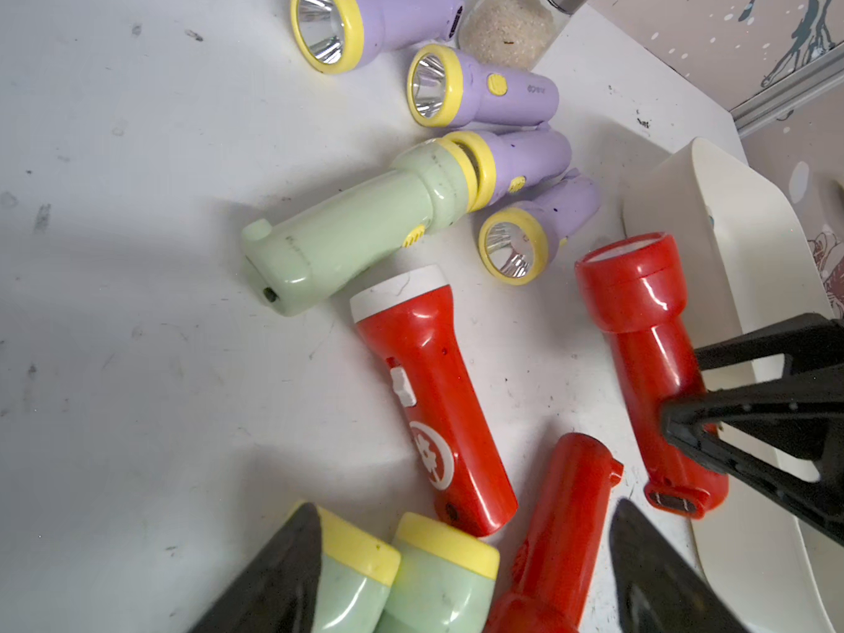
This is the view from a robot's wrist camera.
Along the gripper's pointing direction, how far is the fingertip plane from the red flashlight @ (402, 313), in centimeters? 9.3 centimeters.
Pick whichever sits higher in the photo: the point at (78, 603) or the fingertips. The fingertips.
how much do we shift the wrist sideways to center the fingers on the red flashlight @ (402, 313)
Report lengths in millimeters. Left: 27 millimeters.
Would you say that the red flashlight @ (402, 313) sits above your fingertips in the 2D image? Yes.
